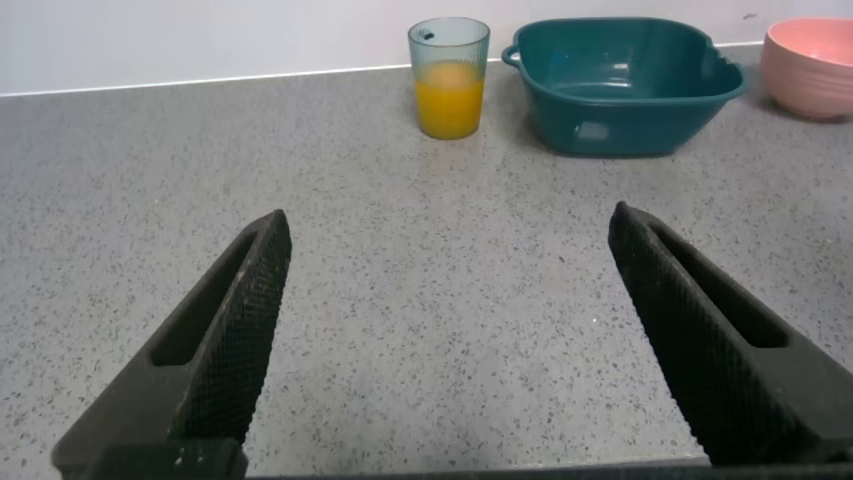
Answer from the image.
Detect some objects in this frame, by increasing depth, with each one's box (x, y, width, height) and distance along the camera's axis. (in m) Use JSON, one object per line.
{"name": "glass of orange juice", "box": [408, 17, 82, 123], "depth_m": 0.415}
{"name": "pink bowl", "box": [761, 19, 92, 100], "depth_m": 0.435}
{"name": "teal plastic basin", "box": [502, 19, 243, 137], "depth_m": 0.535}

